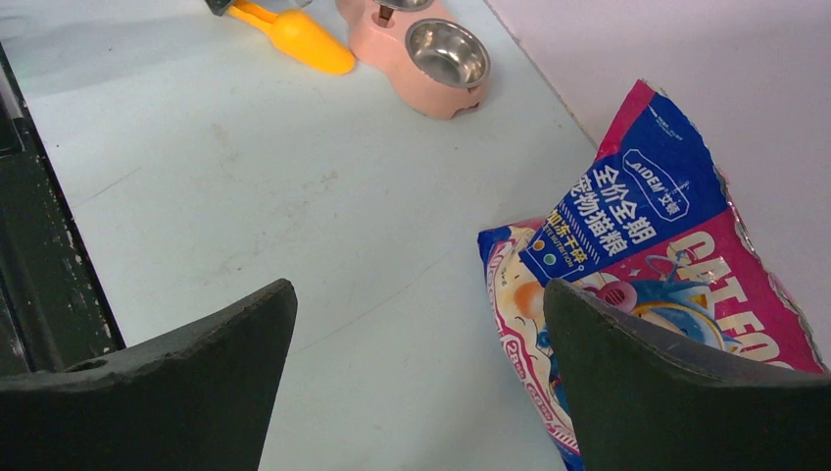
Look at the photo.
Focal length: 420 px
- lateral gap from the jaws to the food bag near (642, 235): right by 0.186 m
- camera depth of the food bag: 0.348 m
